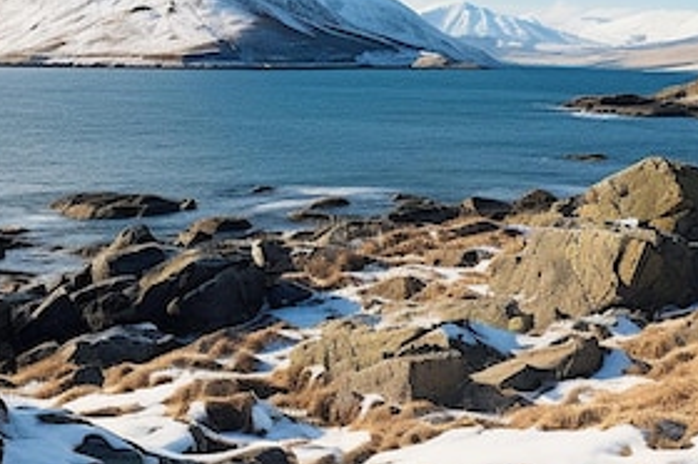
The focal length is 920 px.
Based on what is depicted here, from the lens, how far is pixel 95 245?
140 ft

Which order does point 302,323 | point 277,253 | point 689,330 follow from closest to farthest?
1. point 689,330
2. point 302,323
3. point 277,253

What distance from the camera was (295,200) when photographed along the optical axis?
54366mm

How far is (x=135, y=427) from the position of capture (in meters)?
16.8

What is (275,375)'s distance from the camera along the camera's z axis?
68.9 feet

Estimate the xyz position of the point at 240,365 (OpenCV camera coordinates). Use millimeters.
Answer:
(-2502, 3157, 21865)

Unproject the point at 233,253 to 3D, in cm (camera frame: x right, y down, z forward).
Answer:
(-403, 81, 3344)

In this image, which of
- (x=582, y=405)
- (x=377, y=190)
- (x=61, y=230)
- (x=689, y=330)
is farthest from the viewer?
(x=377, y=190)

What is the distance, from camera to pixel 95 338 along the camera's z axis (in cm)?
2550

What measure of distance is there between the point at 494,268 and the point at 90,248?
22238 mm

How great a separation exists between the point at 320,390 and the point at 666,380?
6925mm

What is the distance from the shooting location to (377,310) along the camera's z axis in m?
26.3

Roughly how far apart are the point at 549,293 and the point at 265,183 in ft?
130

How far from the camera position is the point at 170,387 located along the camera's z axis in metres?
20.4

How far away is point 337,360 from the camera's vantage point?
2035cm

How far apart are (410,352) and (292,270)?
536 inches

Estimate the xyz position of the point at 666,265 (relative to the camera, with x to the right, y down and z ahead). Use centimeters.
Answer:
(805, 84, 2253)

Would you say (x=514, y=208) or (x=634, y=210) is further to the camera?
(x=514, y=208)

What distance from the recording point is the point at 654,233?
2329 centimetres

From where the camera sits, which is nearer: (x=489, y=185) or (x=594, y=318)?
(x=594, y=318)

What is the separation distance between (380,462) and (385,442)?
0.93 metres

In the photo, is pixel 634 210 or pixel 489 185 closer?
pixel 634 210

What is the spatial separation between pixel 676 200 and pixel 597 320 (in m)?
8.12
